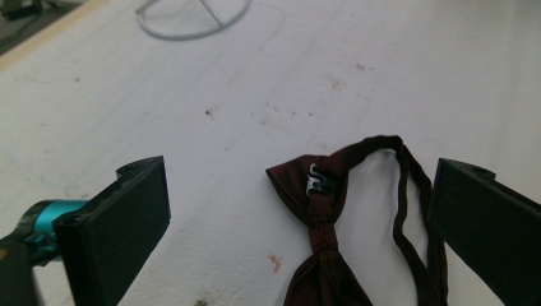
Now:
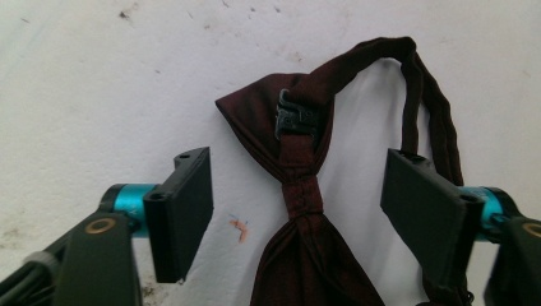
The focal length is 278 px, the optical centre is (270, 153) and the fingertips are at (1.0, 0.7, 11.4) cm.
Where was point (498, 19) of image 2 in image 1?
[468, 127]
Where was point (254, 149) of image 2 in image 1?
[291, 203]
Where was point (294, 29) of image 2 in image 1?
[321, 127]
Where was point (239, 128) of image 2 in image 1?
[281, 187]
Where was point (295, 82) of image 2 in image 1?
[321, 160]
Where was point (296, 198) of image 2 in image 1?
[318, 237]
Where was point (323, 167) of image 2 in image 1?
[339, 220]
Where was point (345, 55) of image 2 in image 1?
[355, 144]
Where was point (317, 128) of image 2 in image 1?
[335, 191]
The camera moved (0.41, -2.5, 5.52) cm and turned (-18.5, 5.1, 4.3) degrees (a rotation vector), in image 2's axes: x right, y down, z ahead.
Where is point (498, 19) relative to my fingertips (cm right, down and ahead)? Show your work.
Match in image 1: (468, 127)
Lens distortion: small
With the camera's turn undone = (468, 127) rotated by (18.5, -5.1, -4.3) degrees = (443, 20)
Disparity in x = 443 - 498 = -55 px
Pixels from centre = 443 - 270 = 173 px
Depth = (focal length · move right - pixels from centre · move ahead) / disparity = (278 · 0.41 - 173 · 5.52) / (-55) = (113.98 - 954.96) / (-55) = -840.98 / (-55) = 15.3 cm
Right of the camera ≈ 12.7 cm
Down from the camera ≈ -7.4 cm
Offset = (right, down, depth) - fingertips = (12.7, -7.4, 15.3) - (1.0, 0.7, 11.4) = (11.7, -8.1, 3.9) cm
If I closed now, would that point be between the fingertips? no
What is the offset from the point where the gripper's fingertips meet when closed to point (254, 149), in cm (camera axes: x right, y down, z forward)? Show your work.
Match in image 1: (291, 203)
Lens distortion: small
With the camera's turn undone = (291, 203) rotated by (18.5, -5.1, -4.3) degrees = (266, 112)
Disparity in y = 112 - 149 = -37 px
Pixels from centre = 112 - 153 = -41 px
Depth = (focal length · move down - pixels from centre · move ahead) / disparity = (278 · (-2.5) - (-41) · 5.52) / (-37) = (-695 - (-226.32)) / (-37) = -468.68 / (-37) = 12.7 cm
Right of the camera = (x - centre x) · depth / focal length = (254 - 270) · 12.7 / 278 = -0.7 cm
Down from the camera = (y - centre y) · depth / focal length = (149 - 153) · 12.7 / 278 = -0.2 cm
Offset = (right, down, depth) - fingertips = (-0.7, -0.2, 12.7) - (1.0, 0.7, 11.4) = (-1.7, -0.9, 1.3) cm
If I closed now, would that point be between the fingertips? no
